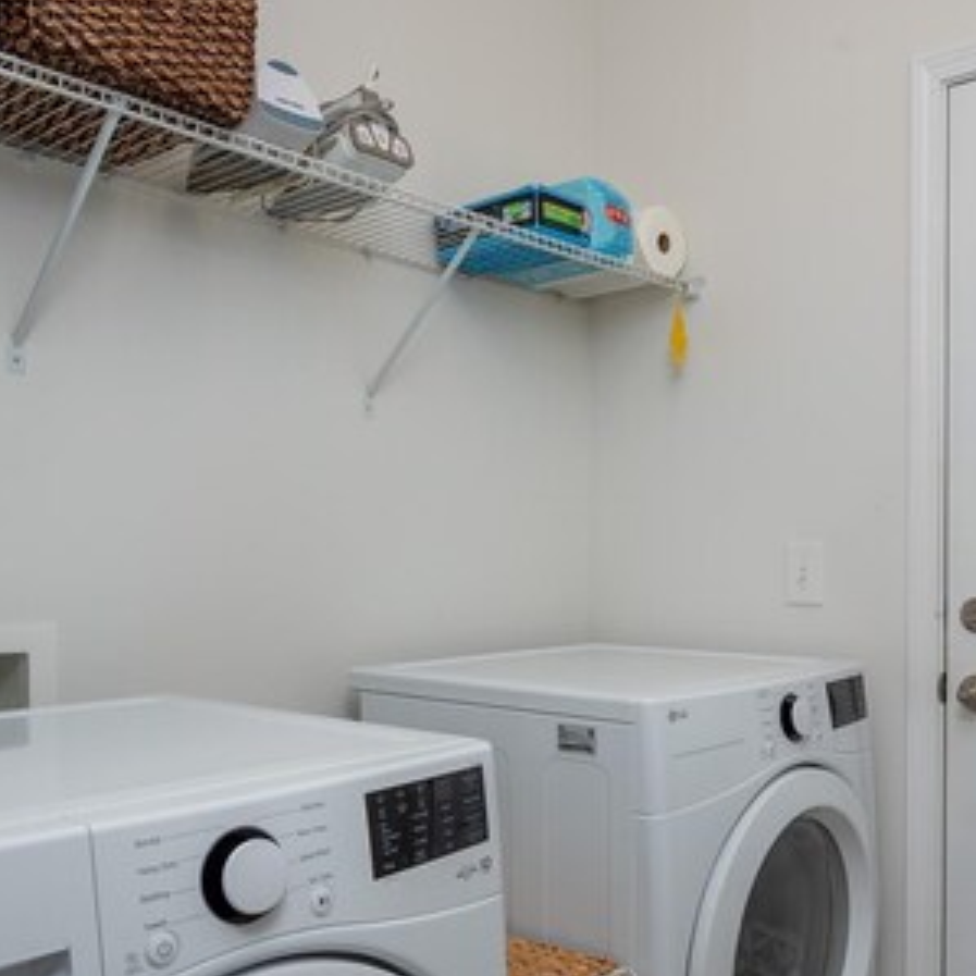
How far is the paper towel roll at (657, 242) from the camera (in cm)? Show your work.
Opposite edges: (660, 205), (660, 277)
Actual size ≈ 14.3 cm
Apparent size = 277 - 205 = 72 px
Focal length ≈ 1100 px
Distance from the camera = focal length * actual size / apparent size = 1100 * 14.3 / 72 = 218.5 cm
